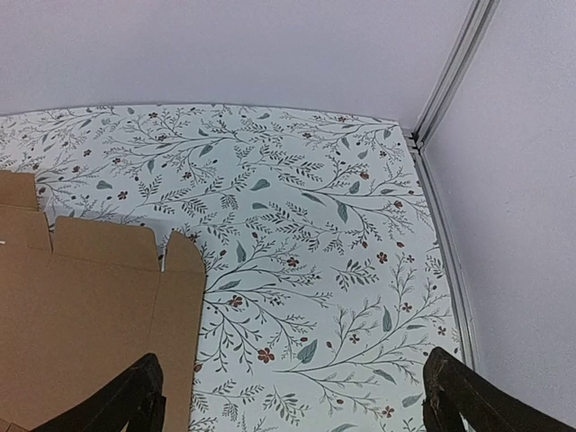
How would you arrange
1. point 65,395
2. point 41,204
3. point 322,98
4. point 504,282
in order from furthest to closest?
point 322,98 > point 41,204 > point 504,282 > point 65,395

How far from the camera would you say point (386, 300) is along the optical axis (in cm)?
38.2

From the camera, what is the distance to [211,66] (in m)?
0.500

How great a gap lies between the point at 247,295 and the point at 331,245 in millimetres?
135

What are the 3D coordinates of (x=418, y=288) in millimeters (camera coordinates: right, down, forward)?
(180, 103, 396)

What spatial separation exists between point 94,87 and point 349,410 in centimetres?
70.7

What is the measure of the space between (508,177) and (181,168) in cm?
49.6

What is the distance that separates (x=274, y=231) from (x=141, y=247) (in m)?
0.180

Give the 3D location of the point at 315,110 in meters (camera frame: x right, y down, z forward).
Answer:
(0.051, -0.206, 0.585)

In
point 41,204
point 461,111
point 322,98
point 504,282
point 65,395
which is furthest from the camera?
point 322,98

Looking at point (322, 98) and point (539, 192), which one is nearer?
point (539, 192)

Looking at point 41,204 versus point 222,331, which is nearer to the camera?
point 222,331

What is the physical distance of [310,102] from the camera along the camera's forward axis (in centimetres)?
57.2

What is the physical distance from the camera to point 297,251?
1.342 ft

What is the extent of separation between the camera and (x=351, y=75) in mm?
516

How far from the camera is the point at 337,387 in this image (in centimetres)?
31.5

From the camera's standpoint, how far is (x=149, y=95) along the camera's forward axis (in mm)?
540

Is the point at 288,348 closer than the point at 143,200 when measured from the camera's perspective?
Yes

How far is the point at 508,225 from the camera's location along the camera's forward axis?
350mm

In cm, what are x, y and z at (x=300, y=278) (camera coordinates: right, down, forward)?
(1.4, 8.2, 38.8)

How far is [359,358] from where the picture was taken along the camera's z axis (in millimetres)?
336

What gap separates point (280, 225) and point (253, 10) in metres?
0.345

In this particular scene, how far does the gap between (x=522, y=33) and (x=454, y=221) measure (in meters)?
0.324
